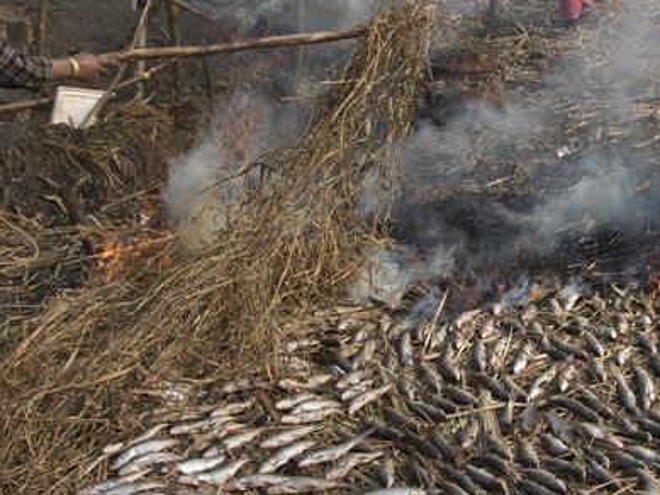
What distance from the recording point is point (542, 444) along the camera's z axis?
442 centimetres

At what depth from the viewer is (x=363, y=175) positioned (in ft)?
19.1

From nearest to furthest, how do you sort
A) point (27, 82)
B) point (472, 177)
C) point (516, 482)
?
point (516, 482), point (27, 82), point (472, 177)

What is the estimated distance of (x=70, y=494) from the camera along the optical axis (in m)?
4.14

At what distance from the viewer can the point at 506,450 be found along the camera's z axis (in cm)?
436

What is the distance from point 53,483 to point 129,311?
4.00 feet

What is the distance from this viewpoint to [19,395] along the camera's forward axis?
15.2 ft

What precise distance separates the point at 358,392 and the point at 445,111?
518 cm

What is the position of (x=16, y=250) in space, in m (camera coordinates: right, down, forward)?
(-2.18, 0.03, 7.44)

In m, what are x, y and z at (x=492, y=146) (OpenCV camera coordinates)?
(1.44, -0.89, 8.85)

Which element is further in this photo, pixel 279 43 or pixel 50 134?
pixel 50 134

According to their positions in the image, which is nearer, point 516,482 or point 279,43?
point 516,482

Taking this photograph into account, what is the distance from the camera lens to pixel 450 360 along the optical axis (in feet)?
16.8

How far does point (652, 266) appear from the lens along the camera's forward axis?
6.04 metres

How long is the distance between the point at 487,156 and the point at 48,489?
532 cm

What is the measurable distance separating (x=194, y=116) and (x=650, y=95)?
4.52m

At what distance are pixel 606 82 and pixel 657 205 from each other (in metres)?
4.30

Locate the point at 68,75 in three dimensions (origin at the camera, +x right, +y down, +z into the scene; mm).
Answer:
(-1241, -825, 5125)

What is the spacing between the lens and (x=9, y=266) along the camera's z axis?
7187 mm

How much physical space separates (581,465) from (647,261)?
226 centimetres

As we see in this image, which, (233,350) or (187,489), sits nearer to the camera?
(187,489)

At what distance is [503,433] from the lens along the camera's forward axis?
15.0 feet

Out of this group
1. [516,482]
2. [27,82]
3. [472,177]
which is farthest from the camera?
[472,177]
